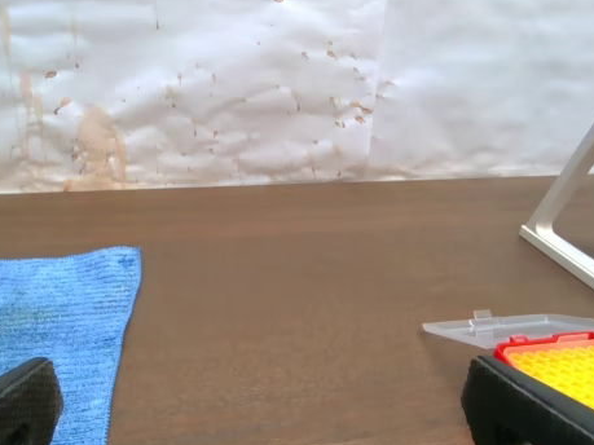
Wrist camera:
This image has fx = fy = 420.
Judging by eye, the pale papered wall at 233,83 is 56.6 cm from the camera.
The distance from the camera to the spot at pixel 531,412 comes out to 7.5 cm.
Measured point to point, the pale papered wall at 233,83 and the spot at pixel 243,356 are 38.1 cm apart.
Measured from the camera, the closer of the spot at pixel 121,404 and the spot at pixel 13,242 is the spot at pixel 121,404.
Measured point to point, the spot at pixel 121,404 and the spot at pixel 531,412 are 27.5 cm apart.
The Euclidean distance from the spot at pixel 449,305 to the spot at pixel 474,123 measures 37.6 cm.
The image puts the spot at pixel 474,123 at a depth of 68.0 cm.
